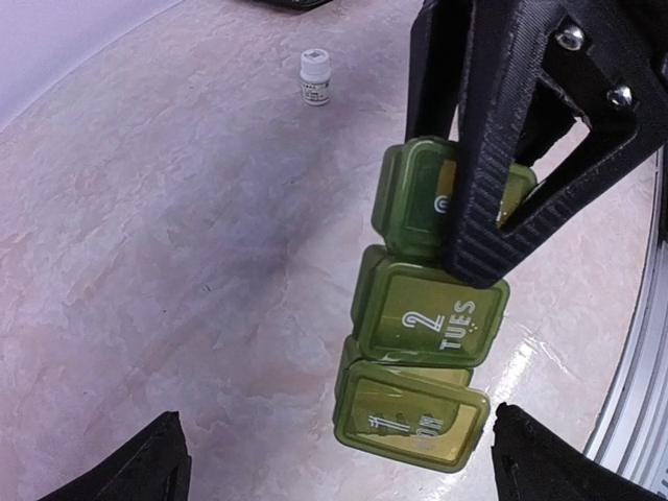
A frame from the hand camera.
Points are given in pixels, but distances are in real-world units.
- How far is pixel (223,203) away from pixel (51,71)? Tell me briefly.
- About 15.8 in, straight-line.
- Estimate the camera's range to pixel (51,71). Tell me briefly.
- 14.9 in.
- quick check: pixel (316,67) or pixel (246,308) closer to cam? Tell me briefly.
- The nearer one is pixel (246,308).
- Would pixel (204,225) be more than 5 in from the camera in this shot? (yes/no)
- Yes
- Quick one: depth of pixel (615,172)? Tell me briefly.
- 2.9 in from the camera.
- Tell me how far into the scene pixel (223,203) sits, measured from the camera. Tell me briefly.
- That's 11.3 in.
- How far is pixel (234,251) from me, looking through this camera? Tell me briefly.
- 10.5 in.
